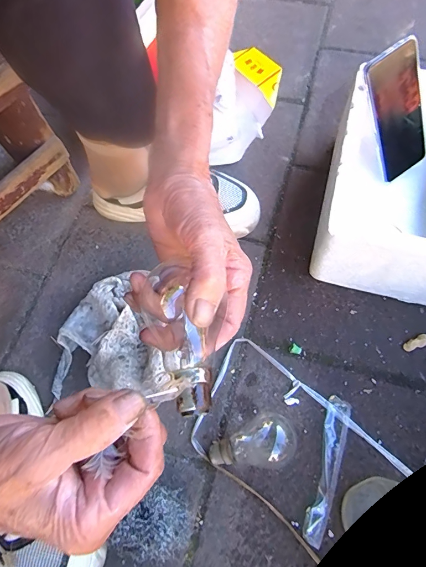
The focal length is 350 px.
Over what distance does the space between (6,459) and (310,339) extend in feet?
1.228

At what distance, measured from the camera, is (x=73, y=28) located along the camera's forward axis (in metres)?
0.234

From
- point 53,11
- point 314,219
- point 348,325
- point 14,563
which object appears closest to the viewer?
point 53,11

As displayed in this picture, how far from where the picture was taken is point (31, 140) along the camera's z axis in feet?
1.512

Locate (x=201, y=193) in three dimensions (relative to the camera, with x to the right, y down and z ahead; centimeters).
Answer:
(-0.8, -5.9, 23.0)

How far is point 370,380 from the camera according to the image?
0.439 m

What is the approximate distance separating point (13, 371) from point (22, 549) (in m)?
0.203

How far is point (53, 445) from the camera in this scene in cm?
16.2

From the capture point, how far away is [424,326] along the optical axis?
0.461 metres

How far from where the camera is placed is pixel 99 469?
187 mm

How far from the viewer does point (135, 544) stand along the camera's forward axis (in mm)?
332

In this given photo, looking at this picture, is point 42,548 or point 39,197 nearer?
point 42,548

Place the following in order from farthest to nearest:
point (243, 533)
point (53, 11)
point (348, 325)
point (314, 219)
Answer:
1. point (314, 219)
2. point (348, 325)
3. point (243, 533)
4. point (53, 11)

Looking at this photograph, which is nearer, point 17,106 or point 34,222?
point 17,106

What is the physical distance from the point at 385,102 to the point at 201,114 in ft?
1.144

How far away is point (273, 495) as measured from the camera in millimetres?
393

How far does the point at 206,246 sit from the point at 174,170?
68 millimetres

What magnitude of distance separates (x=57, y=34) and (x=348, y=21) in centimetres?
71.1

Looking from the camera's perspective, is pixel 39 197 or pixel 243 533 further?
pixel 39 197

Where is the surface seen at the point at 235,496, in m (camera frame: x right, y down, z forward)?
(0.026, 0.238, 0.395)

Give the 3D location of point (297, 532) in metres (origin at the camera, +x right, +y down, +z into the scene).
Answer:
(0.090, 0.265, 0.376)

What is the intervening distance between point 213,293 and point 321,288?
12.72 inches

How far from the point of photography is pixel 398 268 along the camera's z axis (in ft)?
1.307
